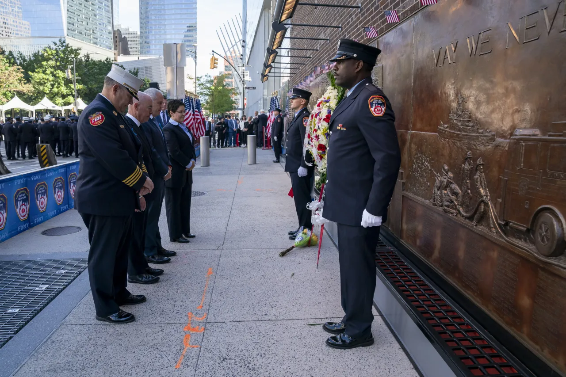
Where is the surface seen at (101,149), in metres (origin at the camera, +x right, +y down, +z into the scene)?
(-1.49, -0.32, 3.30)

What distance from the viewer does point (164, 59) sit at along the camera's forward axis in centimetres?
1275

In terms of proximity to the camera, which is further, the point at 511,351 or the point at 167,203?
the point at 167,203

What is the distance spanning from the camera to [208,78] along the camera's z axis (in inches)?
2169

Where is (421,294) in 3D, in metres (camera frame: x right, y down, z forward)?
(1.24, 0.95, 3.58)

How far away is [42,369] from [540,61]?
383cm

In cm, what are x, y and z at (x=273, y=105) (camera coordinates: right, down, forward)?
(-50, -417, 2008)

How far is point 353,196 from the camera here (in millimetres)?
2979

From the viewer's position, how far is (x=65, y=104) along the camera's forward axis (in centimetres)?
4666

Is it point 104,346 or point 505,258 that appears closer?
point 505,258

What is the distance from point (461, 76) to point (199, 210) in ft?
19.3

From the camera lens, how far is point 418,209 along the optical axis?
166 inches

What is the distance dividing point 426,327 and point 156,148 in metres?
3.59

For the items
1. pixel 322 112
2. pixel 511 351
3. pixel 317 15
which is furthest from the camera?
pixel 317 15

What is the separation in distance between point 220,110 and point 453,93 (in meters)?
52.5

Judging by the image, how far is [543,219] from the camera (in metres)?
2.29

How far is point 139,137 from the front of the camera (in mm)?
4320

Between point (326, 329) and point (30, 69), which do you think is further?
point (30, 69)

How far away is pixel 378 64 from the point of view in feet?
18.0

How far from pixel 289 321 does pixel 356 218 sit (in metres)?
1.23

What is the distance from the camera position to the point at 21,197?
650cm

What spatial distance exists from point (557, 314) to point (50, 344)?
3.54 metres

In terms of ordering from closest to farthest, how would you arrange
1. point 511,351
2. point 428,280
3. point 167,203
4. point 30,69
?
1. point 511,351
2. point 428,280
3. point 167,203
4. point 30,69
